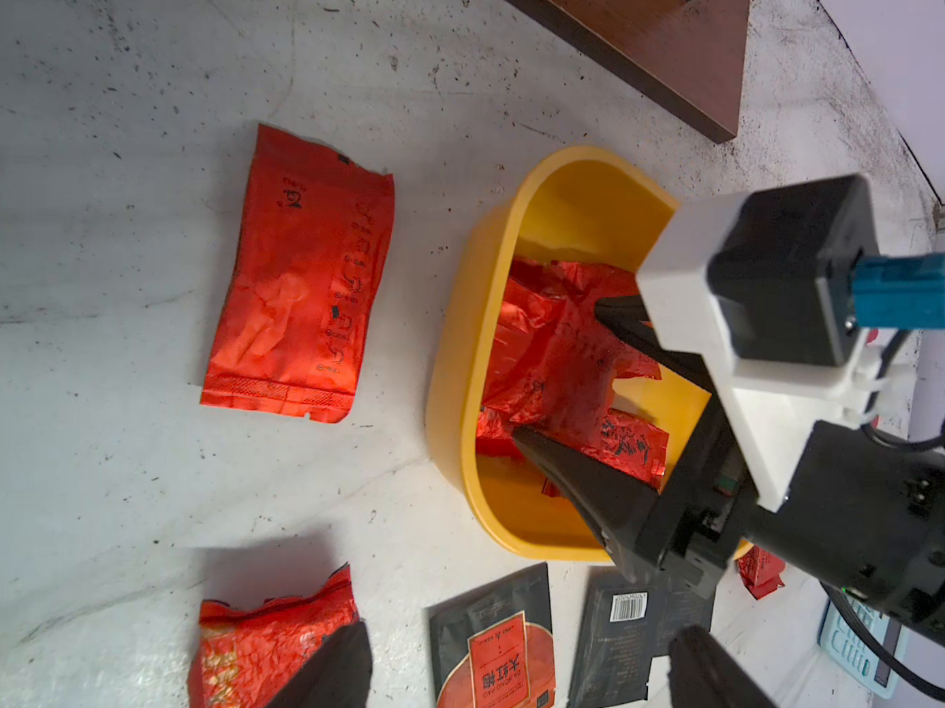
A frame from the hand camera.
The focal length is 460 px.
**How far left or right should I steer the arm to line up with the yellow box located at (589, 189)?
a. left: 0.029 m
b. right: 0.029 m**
b. right: 0.029 m

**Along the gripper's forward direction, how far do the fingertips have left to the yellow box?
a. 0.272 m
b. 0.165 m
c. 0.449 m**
b. 0.165 m

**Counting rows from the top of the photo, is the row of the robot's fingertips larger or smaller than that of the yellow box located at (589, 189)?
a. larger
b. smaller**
a. larger

